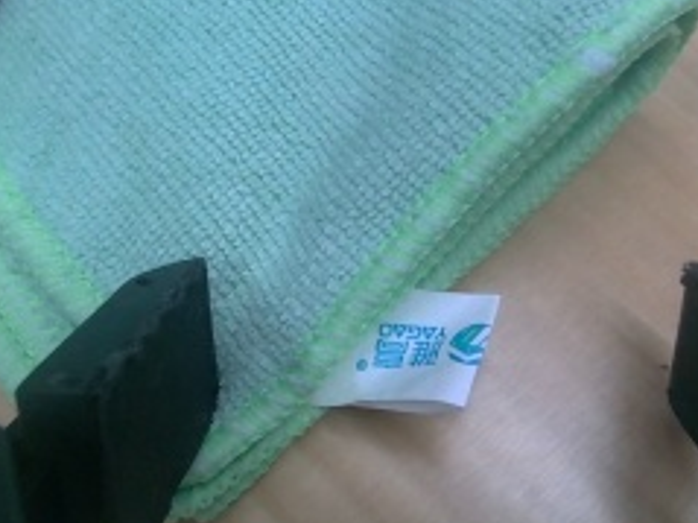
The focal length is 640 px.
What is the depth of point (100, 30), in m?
0.106
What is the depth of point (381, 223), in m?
0.088
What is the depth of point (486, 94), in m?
0.088
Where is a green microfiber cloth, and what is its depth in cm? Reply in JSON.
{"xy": [293, 94], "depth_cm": 9.7}
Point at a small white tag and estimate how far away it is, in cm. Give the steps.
Position in the image: (410, 366)
Edges: (400, 411), (410, 292)
Size in the image = sqrt((410 - 400)^2 + (411 - 292)^2) = 119 px
Actual size ≈ 1.7 cm
Distance = focal length * actual size / size in the image = 640 * 1.7 / 119 = 9.1 cm
